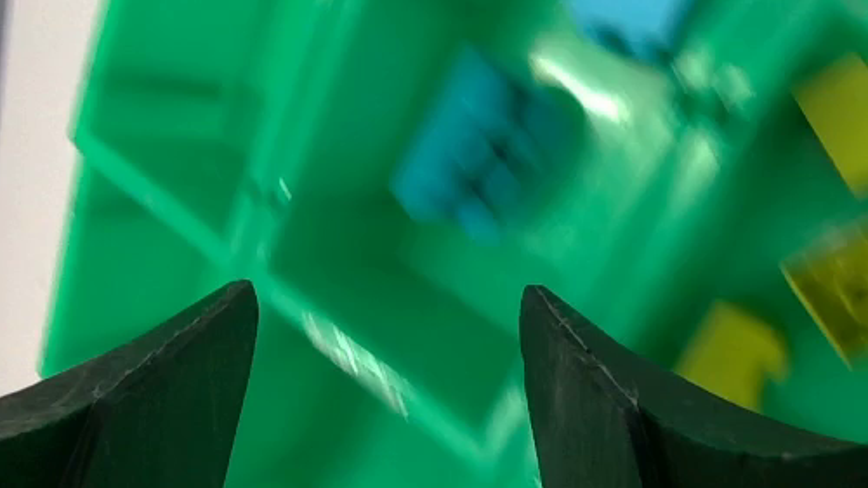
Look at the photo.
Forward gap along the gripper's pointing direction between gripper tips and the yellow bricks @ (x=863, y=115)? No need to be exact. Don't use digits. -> Six centimetres.
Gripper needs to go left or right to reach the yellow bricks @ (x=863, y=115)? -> Right.
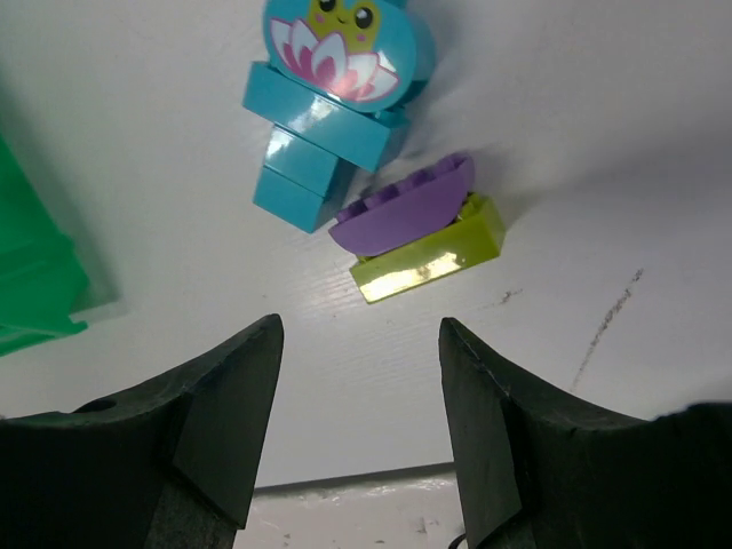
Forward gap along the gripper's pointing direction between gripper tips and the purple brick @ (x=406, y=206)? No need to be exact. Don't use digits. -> Five centimetres.
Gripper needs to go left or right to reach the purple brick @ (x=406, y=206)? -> Right.
